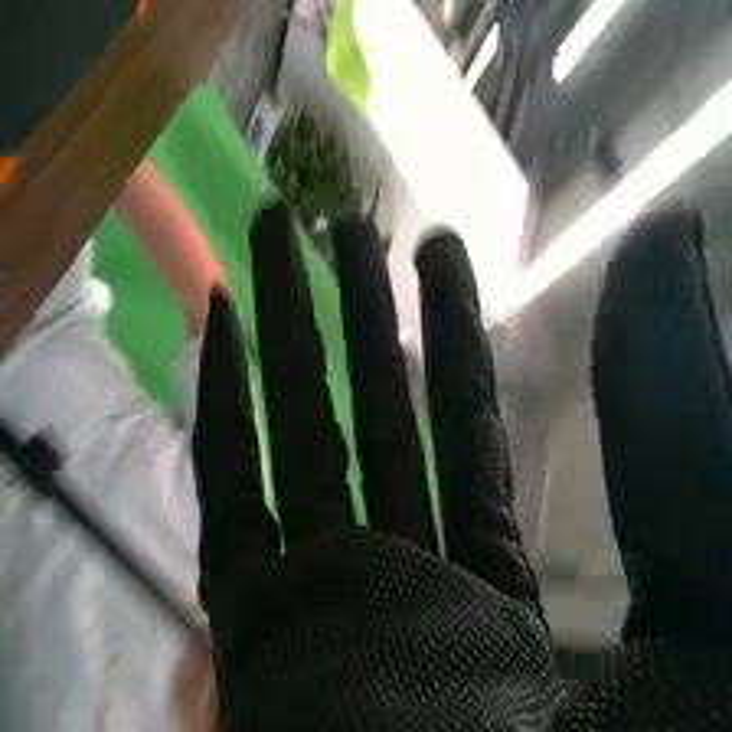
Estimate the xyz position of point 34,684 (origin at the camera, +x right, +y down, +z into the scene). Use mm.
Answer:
(-478, 258, 524)

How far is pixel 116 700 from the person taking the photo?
558 millimetres

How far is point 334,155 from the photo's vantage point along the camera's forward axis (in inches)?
103.93

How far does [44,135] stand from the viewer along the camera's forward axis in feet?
0.978

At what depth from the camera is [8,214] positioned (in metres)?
0.297

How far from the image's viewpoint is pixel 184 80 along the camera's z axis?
1.457 feet

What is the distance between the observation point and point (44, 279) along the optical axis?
0.365 m

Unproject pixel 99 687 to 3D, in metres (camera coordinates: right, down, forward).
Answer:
(-0.406, 0.274, 0.549)

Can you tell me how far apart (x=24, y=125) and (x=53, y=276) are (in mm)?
129

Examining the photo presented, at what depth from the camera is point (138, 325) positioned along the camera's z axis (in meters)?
1.038

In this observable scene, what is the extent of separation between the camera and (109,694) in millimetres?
554

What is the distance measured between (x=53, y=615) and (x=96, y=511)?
27.1cm

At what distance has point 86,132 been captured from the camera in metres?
0.338

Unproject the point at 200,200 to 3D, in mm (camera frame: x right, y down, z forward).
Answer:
(-487, -264, 1061)

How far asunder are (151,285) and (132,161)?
749 millimetres

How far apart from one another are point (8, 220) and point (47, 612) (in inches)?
15.80

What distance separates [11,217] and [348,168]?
2.465 metres

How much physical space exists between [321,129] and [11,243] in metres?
2.464
